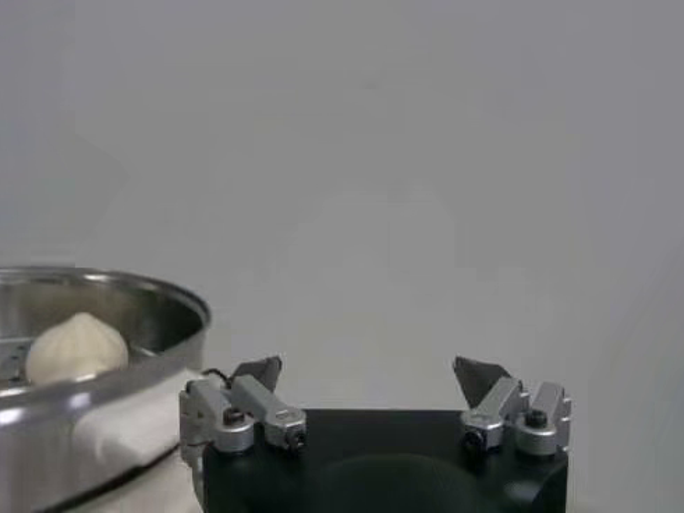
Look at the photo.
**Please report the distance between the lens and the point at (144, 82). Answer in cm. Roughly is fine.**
68

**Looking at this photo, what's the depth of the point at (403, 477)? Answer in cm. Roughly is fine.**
13

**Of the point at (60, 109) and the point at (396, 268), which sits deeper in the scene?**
point at (60, 109)

